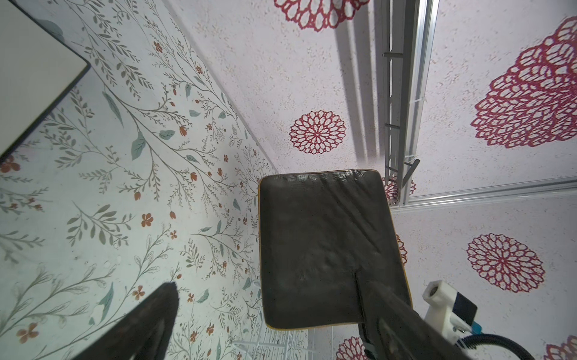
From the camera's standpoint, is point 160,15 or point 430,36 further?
point 430,36

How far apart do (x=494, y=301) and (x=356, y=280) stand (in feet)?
2.25

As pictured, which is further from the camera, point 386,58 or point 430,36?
point 430,36

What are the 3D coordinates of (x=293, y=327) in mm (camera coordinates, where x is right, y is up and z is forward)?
(29, -185, 269)

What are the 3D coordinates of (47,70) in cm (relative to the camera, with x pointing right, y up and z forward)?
(-20.6, 9.4, 18.5)

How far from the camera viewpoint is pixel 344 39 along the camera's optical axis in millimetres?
419

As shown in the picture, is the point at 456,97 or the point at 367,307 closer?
the point at 367,307

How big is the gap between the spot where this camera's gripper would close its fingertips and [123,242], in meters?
0.22

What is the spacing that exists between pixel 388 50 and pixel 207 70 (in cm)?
34.9

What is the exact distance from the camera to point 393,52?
327mm

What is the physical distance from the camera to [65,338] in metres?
0.18

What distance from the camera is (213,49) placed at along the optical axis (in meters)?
0.45

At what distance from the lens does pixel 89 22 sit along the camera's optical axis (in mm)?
240

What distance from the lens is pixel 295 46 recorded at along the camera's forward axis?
437 mm

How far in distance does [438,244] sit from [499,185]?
28.9cm

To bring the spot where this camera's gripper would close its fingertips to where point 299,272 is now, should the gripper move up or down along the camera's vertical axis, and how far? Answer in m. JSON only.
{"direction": "down", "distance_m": 0.077}

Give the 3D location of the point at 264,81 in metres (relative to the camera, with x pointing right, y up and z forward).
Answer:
(-0.020, 0.229, 0.508)

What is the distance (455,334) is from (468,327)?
0.02 m

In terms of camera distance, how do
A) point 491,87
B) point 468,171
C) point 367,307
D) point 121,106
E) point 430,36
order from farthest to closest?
point 468,171 → point 491,87 → point 430,36 → point 121,106 → point 367,307

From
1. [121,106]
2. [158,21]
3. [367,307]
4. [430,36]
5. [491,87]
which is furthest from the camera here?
[491,87]

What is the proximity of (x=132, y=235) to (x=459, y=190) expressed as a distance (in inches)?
40.68

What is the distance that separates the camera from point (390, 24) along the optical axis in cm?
30.9

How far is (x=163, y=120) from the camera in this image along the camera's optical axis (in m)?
0.31

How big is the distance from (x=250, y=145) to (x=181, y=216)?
298 millimetres

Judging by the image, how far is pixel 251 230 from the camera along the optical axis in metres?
0.49

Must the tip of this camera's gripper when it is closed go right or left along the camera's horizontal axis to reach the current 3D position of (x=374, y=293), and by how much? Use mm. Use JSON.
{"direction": "right", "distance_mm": 48}

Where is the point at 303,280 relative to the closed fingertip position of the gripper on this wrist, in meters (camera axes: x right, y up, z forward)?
(0.047, -0.086, 0.197)
